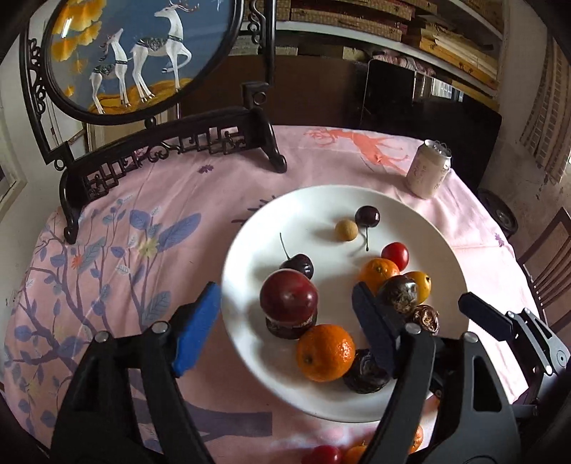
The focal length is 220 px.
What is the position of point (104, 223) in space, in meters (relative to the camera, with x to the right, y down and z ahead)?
(-0.271, -0.004, 0.247)

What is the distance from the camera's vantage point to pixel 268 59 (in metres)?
0.268

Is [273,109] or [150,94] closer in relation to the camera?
[150,94]

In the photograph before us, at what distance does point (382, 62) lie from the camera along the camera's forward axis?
2.249 ft

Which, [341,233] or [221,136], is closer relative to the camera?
[341,233]

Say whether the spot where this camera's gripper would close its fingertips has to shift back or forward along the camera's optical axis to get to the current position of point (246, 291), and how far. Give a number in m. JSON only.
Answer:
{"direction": "forward", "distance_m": 0.059}

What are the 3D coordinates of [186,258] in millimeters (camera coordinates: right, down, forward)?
(-107, 34, 217)

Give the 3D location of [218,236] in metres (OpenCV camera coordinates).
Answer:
(-0.076, 0.011, 0.241)

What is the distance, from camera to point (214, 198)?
11.34 inches

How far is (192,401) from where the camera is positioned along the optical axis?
0.127 metres

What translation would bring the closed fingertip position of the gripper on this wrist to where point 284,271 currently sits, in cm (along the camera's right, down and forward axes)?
(-0.1, -0.4, 2.0)

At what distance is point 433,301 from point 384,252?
83mm

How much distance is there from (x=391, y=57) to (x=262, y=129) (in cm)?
99.6

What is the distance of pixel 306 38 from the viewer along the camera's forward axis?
82.3 centimetres

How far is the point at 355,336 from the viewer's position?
175 millimetres

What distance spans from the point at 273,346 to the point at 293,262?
0.076 metres

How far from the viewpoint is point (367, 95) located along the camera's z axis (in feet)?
2.638

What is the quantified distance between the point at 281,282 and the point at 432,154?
1.016 feet

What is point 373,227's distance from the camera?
0.849 feet

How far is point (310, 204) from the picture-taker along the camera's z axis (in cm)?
25.9

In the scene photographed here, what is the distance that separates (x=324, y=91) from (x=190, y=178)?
821 mm

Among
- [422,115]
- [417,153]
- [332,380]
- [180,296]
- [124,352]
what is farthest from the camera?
[422,115]

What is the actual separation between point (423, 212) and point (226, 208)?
297mm

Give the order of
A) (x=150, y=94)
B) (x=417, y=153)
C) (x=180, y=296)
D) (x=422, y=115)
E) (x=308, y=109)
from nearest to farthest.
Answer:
(x=180, y=296)
(x=150, y=94)
(x=417, y=153)
(x=308, y=109)
(x=422, y=115)

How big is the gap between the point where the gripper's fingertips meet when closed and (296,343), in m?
0.074

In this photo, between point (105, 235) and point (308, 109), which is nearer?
point (105, 235)

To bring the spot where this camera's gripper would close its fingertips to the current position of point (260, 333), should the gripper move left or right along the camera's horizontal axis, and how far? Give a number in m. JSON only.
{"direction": "left", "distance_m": 0.021}
